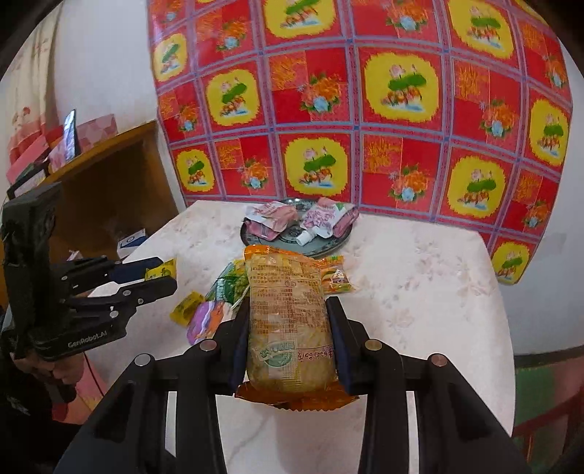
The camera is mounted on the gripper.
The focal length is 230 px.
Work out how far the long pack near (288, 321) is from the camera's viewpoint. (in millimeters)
94 mm, roughly.
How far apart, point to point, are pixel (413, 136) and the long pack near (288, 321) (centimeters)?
It's about 33.0 cm.
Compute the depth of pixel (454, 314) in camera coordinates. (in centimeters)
I'd say 19.3 cm.
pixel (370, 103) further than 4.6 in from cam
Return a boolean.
True
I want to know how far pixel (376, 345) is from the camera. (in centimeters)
Looks like 7.3 cm.
